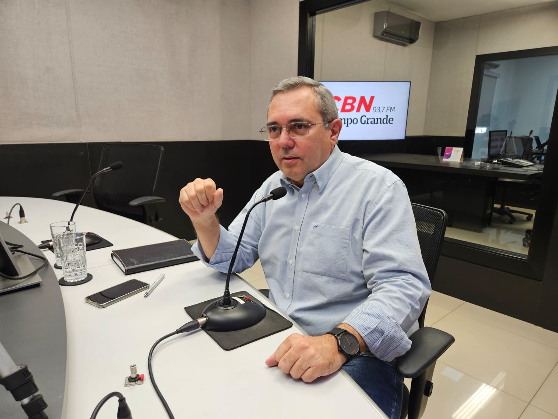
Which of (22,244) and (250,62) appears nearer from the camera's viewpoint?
(22,244)

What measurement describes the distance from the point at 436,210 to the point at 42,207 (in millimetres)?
2155

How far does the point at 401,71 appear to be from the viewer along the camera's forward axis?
414 centimetres

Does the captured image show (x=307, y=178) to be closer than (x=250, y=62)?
Yes

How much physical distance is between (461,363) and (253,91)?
3.29 metres

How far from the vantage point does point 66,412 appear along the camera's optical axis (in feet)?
2.04

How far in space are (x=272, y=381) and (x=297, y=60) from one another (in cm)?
327

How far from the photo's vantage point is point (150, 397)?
66cm

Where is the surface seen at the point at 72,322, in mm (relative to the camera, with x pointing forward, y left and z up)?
(912, 538, -293)

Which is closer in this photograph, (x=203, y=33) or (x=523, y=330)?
(x=523, y=330)

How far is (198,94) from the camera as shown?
3.62 metres

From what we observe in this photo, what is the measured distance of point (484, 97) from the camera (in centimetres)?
316

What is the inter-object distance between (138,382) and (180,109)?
321cm

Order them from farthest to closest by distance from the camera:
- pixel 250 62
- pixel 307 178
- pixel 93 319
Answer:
pixel 250 62 → pixel 307 178 → pixel 93 319

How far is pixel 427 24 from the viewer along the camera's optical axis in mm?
3895

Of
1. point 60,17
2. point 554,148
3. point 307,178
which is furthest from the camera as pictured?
point 60,17

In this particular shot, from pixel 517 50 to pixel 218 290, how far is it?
10.4ft

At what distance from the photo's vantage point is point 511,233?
2744 mm

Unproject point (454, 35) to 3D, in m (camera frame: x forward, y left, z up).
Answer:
(3.62, -1.81, 1.79)

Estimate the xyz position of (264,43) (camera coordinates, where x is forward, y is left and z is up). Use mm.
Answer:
(3744, 151, 1766)

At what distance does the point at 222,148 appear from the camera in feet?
12.8

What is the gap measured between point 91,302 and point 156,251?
0.39 metres

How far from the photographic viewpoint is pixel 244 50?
3.90 meters
